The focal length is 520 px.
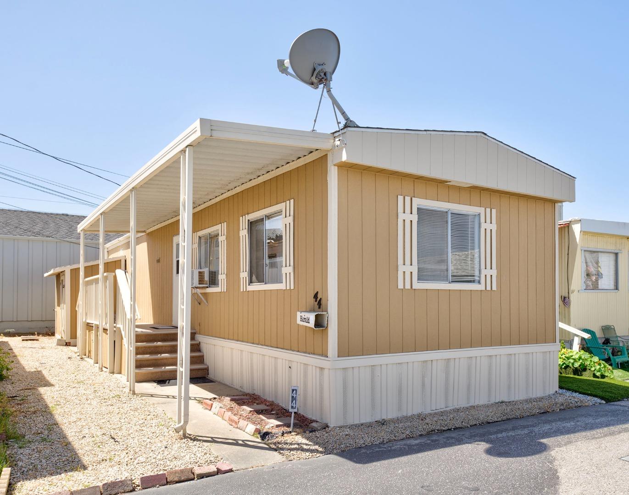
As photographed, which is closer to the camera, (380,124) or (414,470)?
(414,470)

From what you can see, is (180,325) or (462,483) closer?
(462,483)

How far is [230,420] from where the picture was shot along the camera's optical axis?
5652 millimetres

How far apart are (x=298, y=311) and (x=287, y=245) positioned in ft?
2.97

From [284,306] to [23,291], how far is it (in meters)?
14.0

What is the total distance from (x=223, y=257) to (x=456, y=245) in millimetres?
3610

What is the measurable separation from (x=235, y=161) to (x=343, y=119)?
4.64 ft

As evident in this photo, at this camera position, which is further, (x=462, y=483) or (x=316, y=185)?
(x=316, y=185)

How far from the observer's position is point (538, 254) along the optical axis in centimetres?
744

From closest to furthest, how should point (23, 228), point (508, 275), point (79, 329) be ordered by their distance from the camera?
point (508, 275) < point (79, 329) < point (23, 228)

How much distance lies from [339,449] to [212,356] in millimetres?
4107

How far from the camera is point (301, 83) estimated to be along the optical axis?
640cm

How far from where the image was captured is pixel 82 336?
10.6 metres

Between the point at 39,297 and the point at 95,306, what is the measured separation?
348 inches

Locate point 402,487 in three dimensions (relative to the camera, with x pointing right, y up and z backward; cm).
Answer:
(65, -178, -387)

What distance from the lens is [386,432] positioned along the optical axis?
528cm

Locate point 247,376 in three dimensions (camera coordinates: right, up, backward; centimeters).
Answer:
(-93, -179, -724)

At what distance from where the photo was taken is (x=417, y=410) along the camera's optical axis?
6098 millimetres

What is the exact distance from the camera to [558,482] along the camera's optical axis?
3.95 meters

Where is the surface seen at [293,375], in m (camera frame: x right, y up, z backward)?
(-0.25, -1.50, -6.15)

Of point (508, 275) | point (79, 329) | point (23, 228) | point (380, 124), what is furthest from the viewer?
point (23, 228)

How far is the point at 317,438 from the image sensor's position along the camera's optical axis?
5.06 m

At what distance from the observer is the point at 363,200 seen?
5809mm
